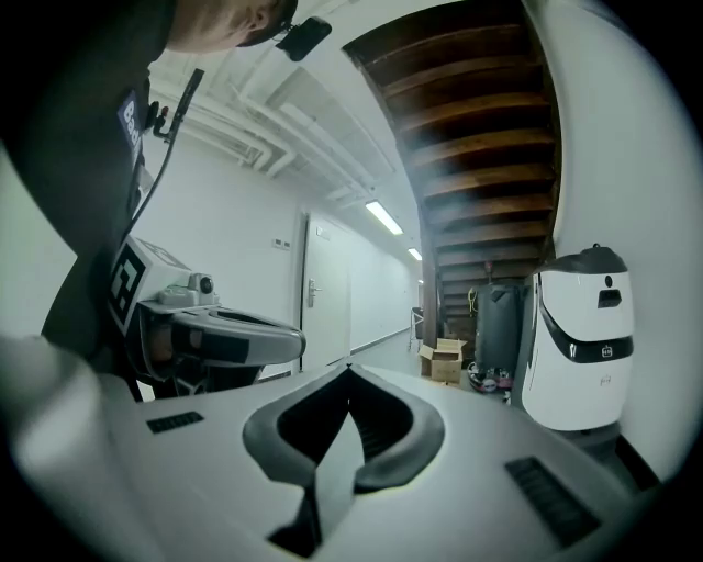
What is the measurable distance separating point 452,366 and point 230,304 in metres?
1.94

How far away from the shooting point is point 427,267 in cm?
181.7

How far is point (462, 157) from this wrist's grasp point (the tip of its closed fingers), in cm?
155.5

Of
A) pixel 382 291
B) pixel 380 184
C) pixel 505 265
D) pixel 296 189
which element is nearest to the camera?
pixel 505 265

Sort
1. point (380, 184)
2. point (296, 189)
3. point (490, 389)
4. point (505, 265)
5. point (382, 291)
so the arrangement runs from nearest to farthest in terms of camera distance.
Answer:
1. point (490, 389)
2. point (505, 265)
3. point (296, 189)
4. point (380, 184)
5. point (382, 291)

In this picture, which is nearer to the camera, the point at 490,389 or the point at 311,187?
the point at 490,389

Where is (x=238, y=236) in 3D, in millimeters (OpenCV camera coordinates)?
(-1045, -407, 1347)

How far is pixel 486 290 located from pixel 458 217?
0.74 metres

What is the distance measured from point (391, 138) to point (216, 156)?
1.73m

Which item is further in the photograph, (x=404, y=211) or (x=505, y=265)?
(x=404, y=211)

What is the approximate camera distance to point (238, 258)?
134.6 cm

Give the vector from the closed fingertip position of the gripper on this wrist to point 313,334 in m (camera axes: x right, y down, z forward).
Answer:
(-0.447, 0.598, 1.812)

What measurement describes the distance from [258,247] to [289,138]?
1.21 meters

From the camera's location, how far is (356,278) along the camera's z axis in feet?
8.95

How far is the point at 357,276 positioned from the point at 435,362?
5.949ft

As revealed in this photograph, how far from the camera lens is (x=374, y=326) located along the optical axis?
309.8 centimetres

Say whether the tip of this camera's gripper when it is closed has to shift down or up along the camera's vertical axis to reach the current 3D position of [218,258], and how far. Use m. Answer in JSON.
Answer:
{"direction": "up", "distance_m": 0.241}

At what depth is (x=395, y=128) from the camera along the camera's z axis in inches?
36.08

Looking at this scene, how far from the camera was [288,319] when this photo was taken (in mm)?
1707

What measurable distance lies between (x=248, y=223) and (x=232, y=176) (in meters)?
0.52

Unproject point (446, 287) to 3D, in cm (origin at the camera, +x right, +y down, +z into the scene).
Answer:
(125.2, 9.0, 200.9)

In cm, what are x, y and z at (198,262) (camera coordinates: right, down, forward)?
(-125.2, -14.2, 107.0)

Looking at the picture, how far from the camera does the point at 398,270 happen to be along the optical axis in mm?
4155

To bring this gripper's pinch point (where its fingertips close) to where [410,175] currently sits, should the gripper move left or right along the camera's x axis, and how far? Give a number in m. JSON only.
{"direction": "right", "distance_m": 0.522}

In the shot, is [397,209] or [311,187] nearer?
[311,187]

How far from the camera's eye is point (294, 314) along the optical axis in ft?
5.82

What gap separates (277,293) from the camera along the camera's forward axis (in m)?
1.63
